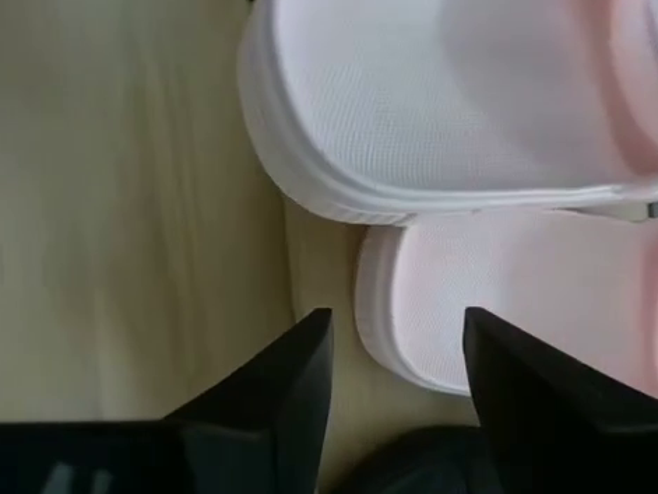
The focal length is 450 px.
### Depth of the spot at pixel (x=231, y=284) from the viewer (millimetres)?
About 198 mm.

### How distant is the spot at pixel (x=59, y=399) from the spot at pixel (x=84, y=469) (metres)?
About 0.168 m.

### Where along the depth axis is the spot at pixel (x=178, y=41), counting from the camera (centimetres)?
About 19.0 cm.

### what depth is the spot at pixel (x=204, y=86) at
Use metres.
About 0.193 m.

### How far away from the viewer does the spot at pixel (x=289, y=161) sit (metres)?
About 0.124 m.

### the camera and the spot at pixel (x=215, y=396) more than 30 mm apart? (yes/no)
Yes.

